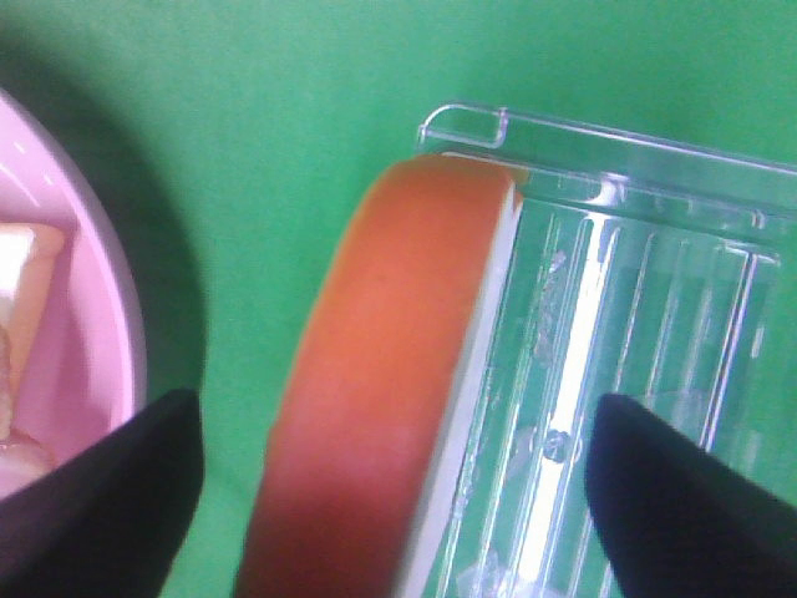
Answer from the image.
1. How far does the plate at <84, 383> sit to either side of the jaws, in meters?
0.100 m to the left, more or less.
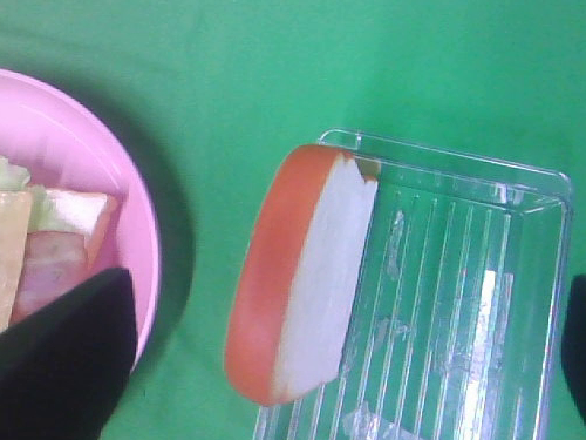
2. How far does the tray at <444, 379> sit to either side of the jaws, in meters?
0.053 m to the right, more or less.
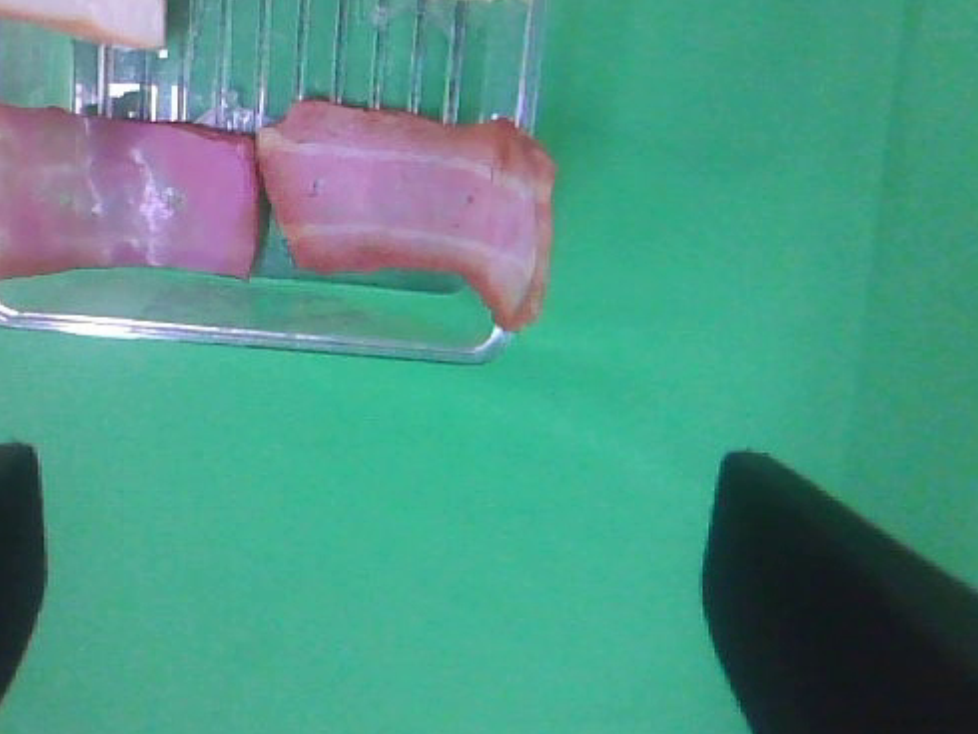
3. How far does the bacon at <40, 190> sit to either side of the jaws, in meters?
0.084 m to the left, more or less.
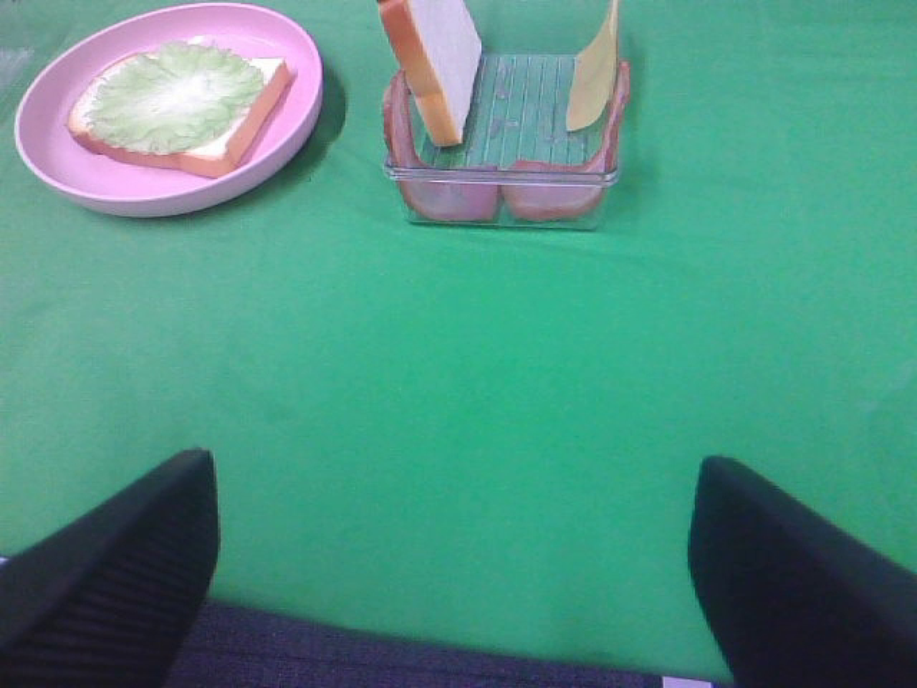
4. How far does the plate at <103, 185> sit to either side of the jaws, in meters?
0.226 m to the left, more or less.
